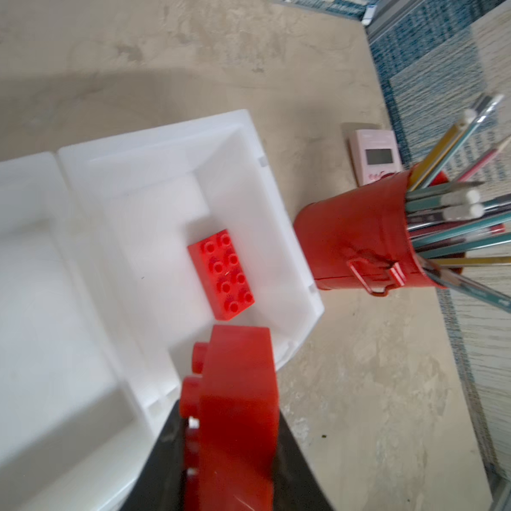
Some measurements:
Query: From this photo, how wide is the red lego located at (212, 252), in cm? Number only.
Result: 3.4
